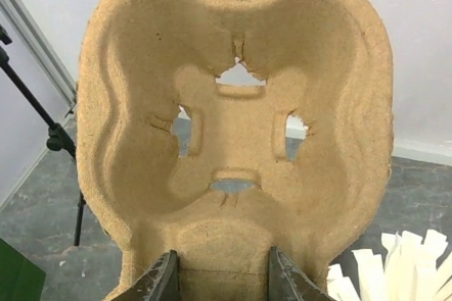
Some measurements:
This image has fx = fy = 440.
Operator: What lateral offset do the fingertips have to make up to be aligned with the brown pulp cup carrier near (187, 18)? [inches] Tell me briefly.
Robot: It's 0.5 inches to the left.
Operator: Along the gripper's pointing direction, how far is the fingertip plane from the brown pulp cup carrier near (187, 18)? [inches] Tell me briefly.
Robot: About 2.8 inches, forward only.
